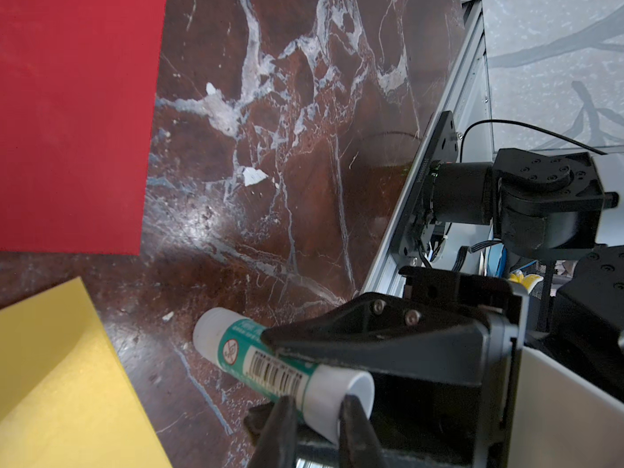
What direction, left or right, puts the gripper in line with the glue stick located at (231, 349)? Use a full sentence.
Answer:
With the gripper as reference, the glue stick located at (231, 349) sits to the left.
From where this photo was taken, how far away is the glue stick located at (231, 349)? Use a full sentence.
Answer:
In this image, the depth of the glue stick located at (231, 349) is roughly 12.7 centimeters.
